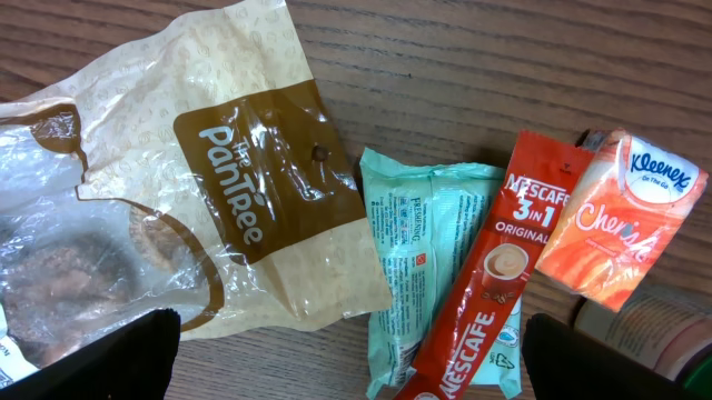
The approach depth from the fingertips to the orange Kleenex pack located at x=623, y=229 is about 7.4 cm.
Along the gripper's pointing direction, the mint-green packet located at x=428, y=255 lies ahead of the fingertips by 6.7 cm.
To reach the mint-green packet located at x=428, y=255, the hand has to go right.
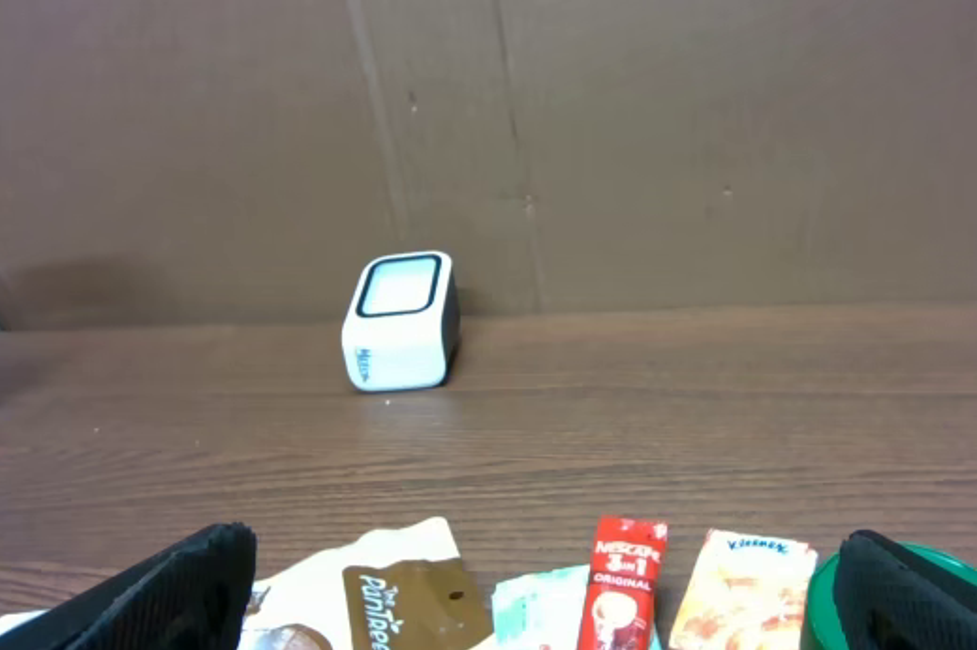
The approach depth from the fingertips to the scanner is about 40.8 cm.
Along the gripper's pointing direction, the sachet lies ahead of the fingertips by 12.0 cm.
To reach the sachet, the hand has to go right.
